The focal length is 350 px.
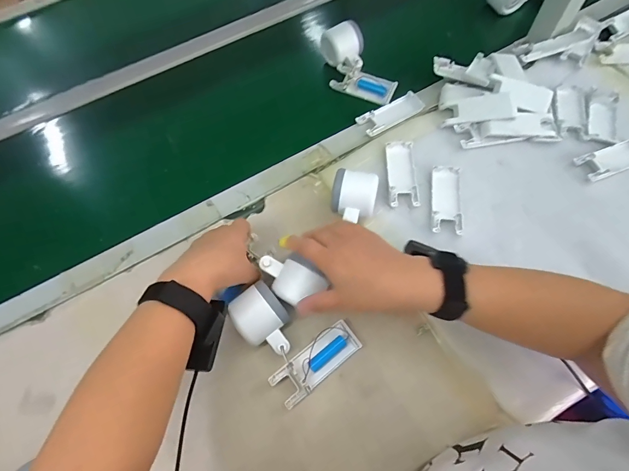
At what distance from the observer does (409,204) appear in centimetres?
47.1

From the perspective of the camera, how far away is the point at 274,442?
0.37 metres

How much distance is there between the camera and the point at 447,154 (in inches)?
19.24

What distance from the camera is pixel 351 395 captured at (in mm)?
389

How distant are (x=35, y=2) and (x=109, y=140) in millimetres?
284

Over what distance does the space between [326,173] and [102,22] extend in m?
1.44

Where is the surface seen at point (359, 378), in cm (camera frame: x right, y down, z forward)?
(5.2, 16.4, 39.5)

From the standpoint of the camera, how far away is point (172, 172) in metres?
0.92

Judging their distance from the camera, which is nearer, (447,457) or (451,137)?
(447,457)

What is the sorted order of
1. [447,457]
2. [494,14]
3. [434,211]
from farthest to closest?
[494,14]
[434,211]
[447,457]

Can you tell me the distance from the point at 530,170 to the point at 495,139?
2.51 inches

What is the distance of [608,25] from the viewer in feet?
1.76

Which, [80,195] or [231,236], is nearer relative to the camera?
[231,236]

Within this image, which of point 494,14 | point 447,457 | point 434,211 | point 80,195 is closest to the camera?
point 447,457

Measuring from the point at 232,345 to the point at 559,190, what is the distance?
1.559ft

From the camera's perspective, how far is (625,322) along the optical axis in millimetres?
282

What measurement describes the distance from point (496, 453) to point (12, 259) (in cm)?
87.7

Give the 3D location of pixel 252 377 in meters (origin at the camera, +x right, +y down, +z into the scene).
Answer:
(-0.072, 0.164, 0.399)

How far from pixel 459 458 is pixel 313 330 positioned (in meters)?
0.19

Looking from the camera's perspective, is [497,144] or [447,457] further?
[497,144]

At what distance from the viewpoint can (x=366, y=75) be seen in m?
0.55

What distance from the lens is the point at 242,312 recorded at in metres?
0.38

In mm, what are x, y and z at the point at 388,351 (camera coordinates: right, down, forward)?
(87, 135, 405)
